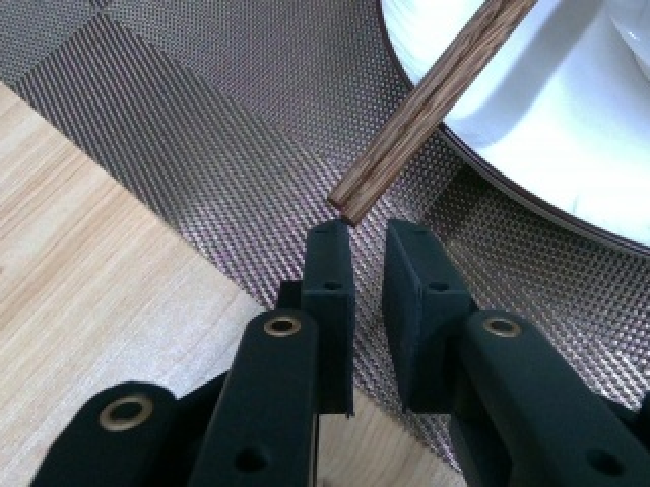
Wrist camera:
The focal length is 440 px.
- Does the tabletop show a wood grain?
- Yes, the tabletop has a visible light wood grain.
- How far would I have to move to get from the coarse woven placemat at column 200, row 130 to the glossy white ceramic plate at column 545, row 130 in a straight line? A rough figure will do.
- roughly 0.11 metres
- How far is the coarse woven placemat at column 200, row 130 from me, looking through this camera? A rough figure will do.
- It's about 0.16 metres away.
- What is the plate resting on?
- A woven placemat
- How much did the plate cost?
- Can't tell from the photo
